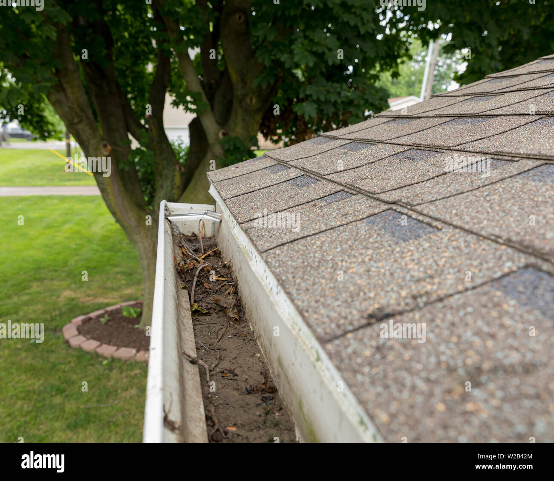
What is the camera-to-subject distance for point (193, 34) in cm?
536

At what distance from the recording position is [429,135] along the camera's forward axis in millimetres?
2432

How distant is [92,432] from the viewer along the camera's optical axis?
5.17 metres

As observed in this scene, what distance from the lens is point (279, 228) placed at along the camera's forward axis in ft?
5.20

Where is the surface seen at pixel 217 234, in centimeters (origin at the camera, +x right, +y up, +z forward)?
(-41, 4, 279)

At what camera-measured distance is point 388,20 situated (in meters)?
6.52

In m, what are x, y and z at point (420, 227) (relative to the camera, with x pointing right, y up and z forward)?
(0.47, 0.04, 1.29)

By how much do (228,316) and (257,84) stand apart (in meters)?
4.49

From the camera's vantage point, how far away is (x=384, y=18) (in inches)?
246

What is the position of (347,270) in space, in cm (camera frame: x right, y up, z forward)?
(20, -9, 114)

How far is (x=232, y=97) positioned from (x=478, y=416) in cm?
656

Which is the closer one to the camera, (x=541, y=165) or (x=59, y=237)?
(x=541, y=165)

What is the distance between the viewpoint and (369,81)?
6242 millimetres

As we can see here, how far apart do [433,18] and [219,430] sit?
19.2 ft

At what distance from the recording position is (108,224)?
13883mm

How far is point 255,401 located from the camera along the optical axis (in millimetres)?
1456

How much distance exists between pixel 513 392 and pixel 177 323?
124 cm

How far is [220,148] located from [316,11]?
2.38 m

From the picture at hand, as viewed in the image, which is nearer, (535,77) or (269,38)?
(535,77)

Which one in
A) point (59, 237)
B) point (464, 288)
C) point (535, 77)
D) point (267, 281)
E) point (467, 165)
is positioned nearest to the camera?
point (464, 288)

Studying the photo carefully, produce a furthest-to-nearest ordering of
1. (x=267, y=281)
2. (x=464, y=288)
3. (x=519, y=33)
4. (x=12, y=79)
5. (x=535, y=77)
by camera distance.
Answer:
(x=519, y=33) → (x=12, y=79) → (x=535, y=77) → (x=267, y=281) → (x=464, y=288)

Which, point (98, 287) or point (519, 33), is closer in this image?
point (519, 33)

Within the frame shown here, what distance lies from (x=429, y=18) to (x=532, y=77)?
9.65 feet
